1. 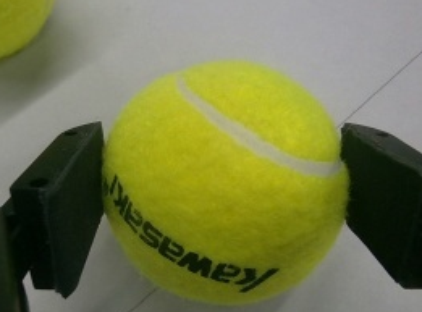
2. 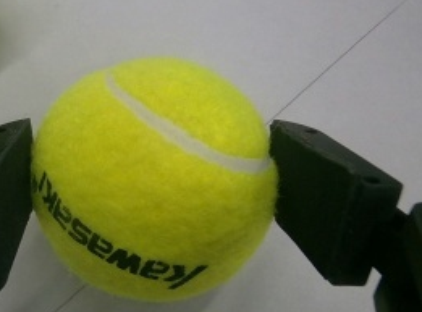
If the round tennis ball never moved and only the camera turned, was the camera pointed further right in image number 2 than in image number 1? yes
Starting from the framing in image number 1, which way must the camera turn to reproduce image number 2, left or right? right
